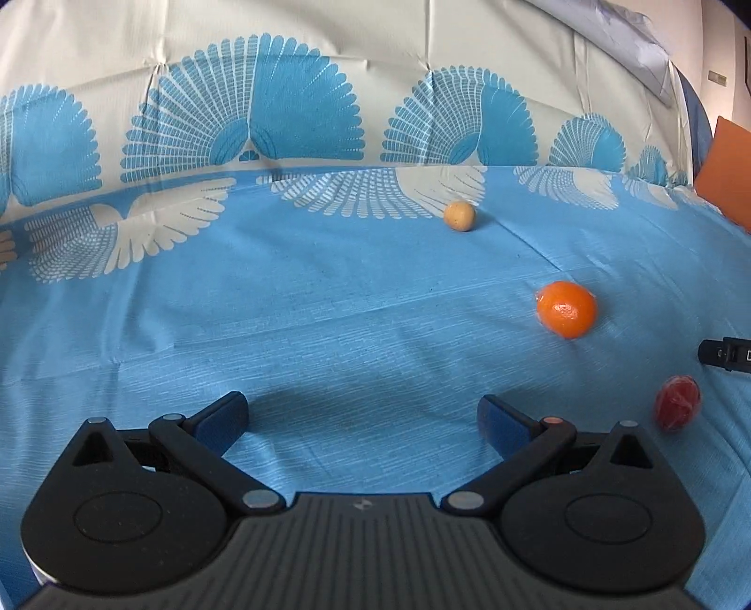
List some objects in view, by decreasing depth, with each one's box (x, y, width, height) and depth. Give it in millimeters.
small yellow ball: [444, 201, 32, 31]; 281 mm
orange round fruit: [536, 281, 62, 58]; 184 mm

